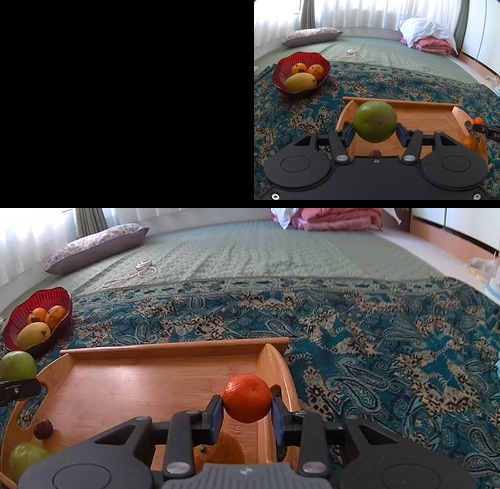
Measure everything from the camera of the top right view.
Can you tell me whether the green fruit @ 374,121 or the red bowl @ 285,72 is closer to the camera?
The green fruit
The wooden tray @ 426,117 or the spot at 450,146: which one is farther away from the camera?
The wooden tray @ 426,117
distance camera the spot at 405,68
23.5 inches
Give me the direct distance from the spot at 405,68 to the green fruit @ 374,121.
20.9 inches
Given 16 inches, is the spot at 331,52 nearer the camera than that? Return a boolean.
False
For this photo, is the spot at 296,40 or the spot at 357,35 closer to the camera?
The spot at 296,40
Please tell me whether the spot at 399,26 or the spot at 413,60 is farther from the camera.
The spot at 399,26
